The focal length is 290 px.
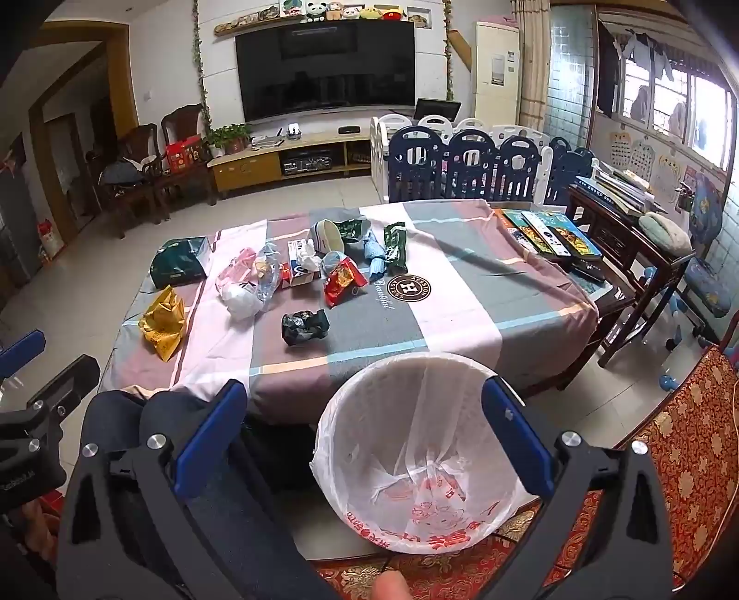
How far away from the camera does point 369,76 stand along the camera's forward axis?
2090 mm

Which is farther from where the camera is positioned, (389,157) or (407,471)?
(389,157)

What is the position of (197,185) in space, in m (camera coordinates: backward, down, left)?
(-2.412, -1.185, 1.754)

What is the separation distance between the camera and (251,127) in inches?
88.87

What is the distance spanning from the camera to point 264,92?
202.0 cm

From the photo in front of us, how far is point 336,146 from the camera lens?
2.235m

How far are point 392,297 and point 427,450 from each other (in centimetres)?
29.9

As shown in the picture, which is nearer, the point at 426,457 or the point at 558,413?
the point at 426,457

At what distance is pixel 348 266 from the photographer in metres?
0.529

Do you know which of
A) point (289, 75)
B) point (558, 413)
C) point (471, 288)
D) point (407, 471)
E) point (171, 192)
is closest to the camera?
point (407, 471)

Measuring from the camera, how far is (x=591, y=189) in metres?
0.746

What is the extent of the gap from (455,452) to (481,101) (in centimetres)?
286.0

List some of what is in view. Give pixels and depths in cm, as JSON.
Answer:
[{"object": "crumpled black wrapper", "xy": [305, 327], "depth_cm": 42.5}, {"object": "waste bin", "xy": [406, 443], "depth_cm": 46.3}]

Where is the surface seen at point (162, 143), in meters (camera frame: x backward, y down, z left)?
(-2.067, -1.643, 2.144)

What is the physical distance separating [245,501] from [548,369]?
61.0cm

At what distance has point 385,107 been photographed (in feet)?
7.658

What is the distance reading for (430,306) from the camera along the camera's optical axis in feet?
1.640

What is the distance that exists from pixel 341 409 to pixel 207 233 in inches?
78.50
